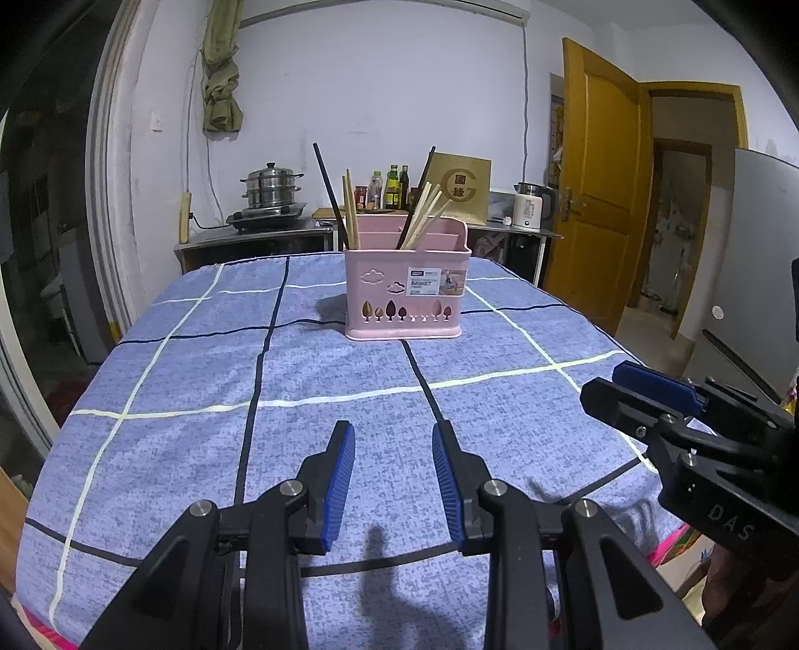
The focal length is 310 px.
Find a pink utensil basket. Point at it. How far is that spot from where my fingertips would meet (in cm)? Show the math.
Where the fingertips would meet: at (395, 429), depth ~ 13.1 cm
Pink utensil basket: at (400, 294), depth ~ 35.1 cm
Forward = object depth - fingertip depth = 35.1 - 13.1 = 22.0 cm
Right of the fingertips ~ 0.6 cm
Down from the fingertips ~ -9.8 cm
Straight-line distance = sqrt(forward**2 + right**2 + down**2) = sqrt(22.0**2 + 0.6**2 + (-9.8)**2) = 24.1 cm
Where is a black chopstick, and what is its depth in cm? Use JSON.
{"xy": [412, 211], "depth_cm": 34.1}
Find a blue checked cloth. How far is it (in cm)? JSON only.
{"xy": [154, 436], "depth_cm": 20.5}
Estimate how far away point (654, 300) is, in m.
2.632
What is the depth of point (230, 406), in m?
0.251
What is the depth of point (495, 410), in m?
0.267
